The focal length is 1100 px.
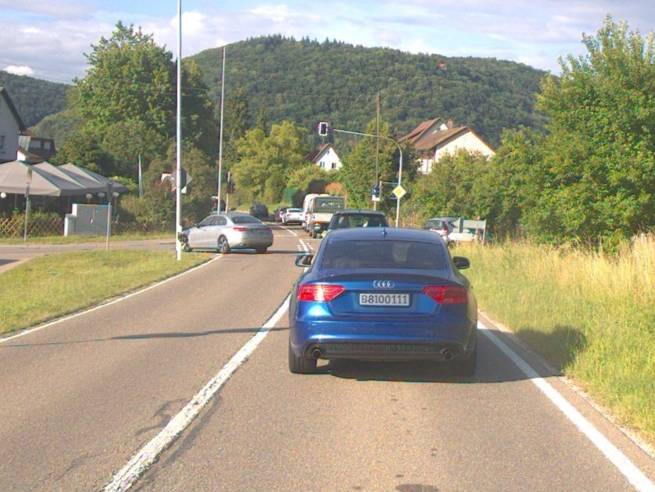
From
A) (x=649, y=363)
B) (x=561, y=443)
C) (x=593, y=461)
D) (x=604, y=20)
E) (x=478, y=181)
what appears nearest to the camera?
(x=593, y=461)

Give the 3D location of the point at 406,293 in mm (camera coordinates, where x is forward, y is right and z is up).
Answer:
(9814, 709, -408)

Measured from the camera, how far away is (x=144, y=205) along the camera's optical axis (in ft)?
209

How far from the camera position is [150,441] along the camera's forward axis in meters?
7.45

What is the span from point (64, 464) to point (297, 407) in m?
2.42

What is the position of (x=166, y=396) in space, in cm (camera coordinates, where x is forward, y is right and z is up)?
(932, -133, -118)

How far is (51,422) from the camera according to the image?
8170mm

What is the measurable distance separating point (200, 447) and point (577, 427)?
8.87 ft

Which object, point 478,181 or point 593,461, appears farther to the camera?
point 478,181

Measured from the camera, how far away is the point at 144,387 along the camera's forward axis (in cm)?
971

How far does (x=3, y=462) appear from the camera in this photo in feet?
22.6

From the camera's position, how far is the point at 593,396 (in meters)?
9.56

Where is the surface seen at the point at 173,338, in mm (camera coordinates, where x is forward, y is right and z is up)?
(13710, -1876, -1075)

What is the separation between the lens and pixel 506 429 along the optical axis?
7922 millimetres

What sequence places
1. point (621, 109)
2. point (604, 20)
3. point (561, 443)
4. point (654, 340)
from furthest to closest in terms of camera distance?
point (604, 20) > point (621, 109) > point (654, 340) > point (561, 443)

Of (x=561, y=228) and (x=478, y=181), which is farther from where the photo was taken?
(x=478, y=181)

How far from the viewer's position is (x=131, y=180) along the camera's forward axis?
76743mm

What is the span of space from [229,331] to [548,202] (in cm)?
1742

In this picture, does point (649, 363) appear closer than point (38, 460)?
No

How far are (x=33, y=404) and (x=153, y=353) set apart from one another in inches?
132

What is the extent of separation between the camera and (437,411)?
8.59m

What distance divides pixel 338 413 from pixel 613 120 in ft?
74.1

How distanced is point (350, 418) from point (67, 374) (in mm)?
3377
